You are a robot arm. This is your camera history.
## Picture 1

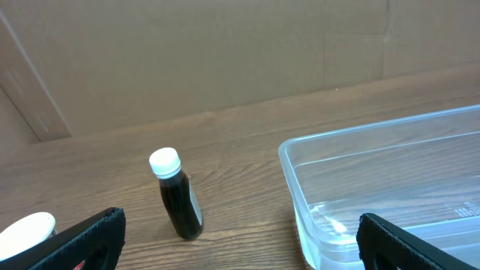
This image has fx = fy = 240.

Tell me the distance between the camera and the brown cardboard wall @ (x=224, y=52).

approx. 21.9 inches

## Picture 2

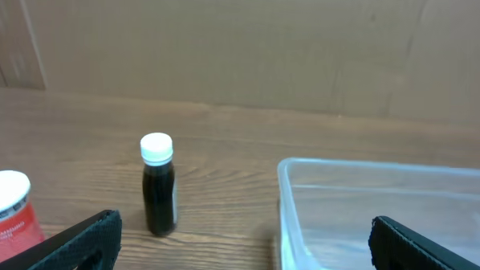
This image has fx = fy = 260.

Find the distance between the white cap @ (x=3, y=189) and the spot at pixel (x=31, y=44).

approx. 22.1 inches

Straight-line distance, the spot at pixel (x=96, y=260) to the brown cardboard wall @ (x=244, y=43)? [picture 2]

approx. 20.9 inches

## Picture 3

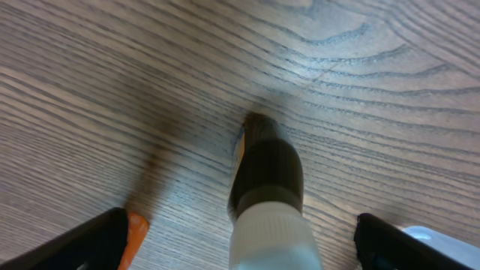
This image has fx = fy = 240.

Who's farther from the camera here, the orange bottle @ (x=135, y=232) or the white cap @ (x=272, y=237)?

the orange bottle

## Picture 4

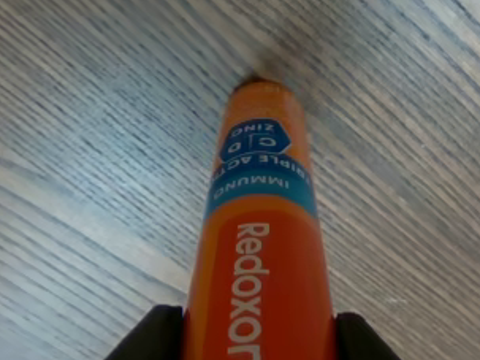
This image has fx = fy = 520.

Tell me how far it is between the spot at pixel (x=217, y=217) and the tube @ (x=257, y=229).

approx. 0.5 inches

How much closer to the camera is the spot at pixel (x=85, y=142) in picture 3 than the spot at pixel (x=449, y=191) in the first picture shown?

4.2 inches

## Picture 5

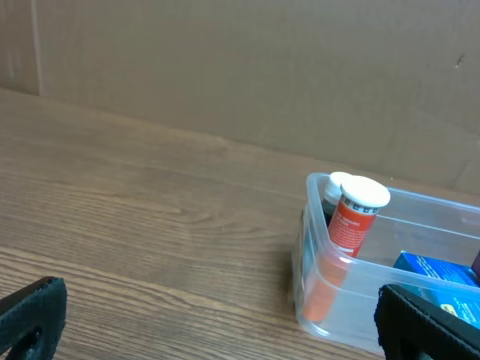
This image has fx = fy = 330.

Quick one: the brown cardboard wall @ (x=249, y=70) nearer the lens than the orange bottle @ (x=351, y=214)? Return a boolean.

false

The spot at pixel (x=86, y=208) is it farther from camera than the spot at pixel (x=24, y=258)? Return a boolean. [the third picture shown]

true

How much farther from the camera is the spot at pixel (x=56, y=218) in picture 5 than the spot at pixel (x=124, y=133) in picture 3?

6.4 inches

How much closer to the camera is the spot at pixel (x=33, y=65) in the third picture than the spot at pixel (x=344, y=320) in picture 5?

4.1 inches

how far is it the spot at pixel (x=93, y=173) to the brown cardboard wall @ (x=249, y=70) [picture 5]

approx. 12.2 inches

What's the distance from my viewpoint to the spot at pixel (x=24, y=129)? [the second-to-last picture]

approx. 7.4 inches

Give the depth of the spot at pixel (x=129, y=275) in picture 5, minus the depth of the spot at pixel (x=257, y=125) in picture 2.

-9.7 inches

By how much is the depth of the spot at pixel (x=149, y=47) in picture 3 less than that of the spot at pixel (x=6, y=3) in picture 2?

14.5 inches

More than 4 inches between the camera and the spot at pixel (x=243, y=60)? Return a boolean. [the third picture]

true

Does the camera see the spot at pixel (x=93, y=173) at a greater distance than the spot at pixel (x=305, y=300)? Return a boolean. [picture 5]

true

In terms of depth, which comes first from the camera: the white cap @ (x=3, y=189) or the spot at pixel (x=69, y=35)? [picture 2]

the white cap @ (x=3, y=189)

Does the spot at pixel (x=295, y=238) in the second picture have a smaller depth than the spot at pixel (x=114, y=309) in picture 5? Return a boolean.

true

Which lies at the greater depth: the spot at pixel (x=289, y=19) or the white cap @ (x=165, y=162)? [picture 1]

the spot at pixel (x=289, y=19)

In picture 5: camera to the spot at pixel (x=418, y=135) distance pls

approx. 23.3 inches

